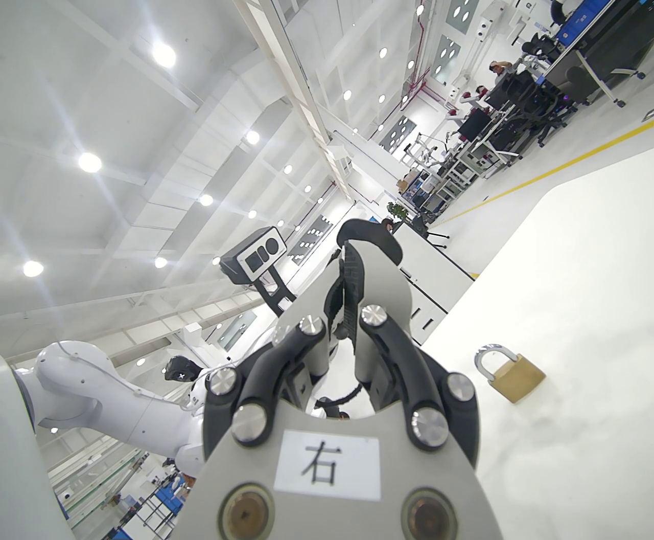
Question: So how far away from us is the steel shackle at <478, 362> in this picture?
Answer: About 0.25 m from the camera.

Question: Is point <508, 144> out past 3 m from the camera?
Answer: Yes.

Question: Point <152, 61> — depth?
Answer: Point <152, 61> sits about 2.64 m away.

Question: whats closer to the camera point <215, 138> or point <588, 304>
Answer: The nearer one is point <588, 304>.

Question: Please compute the straight-line distance between point <508, 144> and the steel shackle at <478, 362>.
Answer: About 5.18 m, straight-line.

Question: Relative to the camera, is point <117, 265> nearer than point <82, 97>?
Answer: No.

